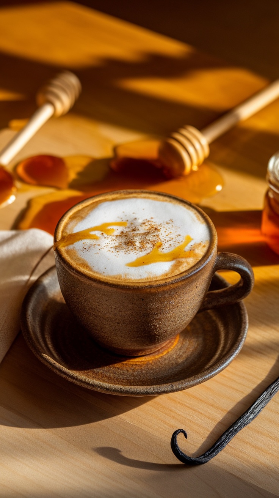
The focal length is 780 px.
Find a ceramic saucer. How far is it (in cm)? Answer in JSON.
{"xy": [124, 370], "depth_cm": 49.7}
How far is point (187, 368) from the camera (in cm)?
49.8
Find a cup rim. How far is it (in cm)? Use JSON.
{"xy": [138, 282], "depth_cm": 45.7}
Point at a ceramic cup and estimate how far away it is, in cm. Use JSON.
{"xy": [149, 299], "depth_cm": 45.6}
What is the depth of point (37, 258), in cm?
58.6
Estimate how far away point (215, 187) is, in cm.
71.9
